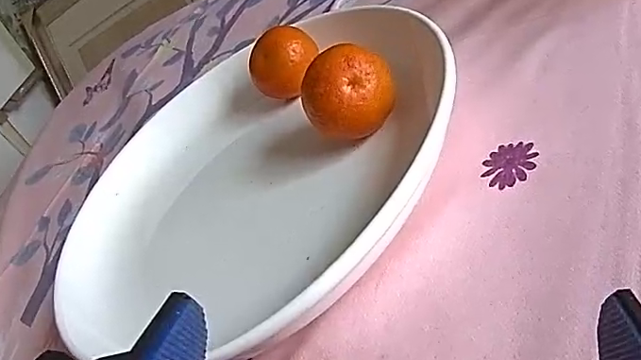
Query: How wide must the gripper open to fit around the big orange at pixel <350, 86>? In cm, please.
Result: 4.6 cm
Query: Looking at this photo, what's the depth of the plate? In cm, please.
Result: 31.3 cm
